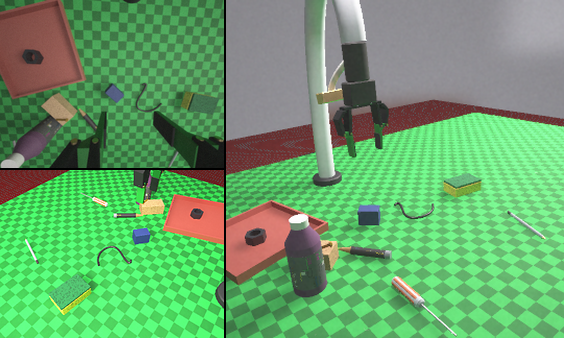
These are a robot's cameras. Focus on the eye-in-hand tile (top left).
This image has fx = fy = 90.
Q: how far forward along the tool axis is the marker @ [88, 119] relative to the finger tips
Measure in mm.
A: About 159 mm, forward only.
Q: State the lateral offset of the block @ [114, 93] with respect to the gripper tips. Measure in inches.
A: 0.5 in left to line up with the block @ [114, 93].
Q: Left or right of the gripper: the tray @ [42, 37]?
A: left
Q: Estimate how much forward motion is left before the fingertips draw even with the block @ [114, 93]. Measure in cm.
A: That'd be 13.5 cm.
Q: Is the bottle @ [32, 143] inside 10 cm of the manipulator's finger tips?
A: no
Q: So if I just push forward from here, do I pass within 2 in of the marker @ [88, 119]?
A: no
